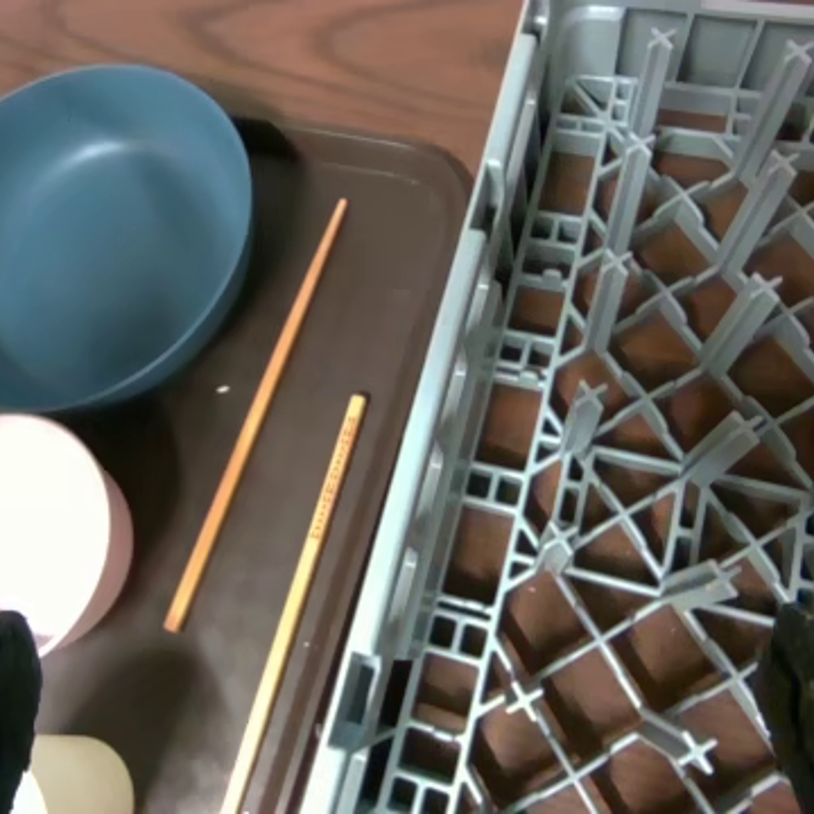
Q: My fingers need to get to the brown serving tray @ x=150, y=688. Left or right, up or down, forward or back, by how much each?
A: 11.1 cm to the left, 19.1 cm down and 18.2 cm forward, relative to the hand.
Q: can u tell if the wooden chopstick @ x=204, y=543 is left or right of gripper
A: Left, that's it.
Q: Quick check: fingertips to the wooden chopstick @ x=204, y=543, along the approach axis, how far?
A: Around 22.2 cm forward.
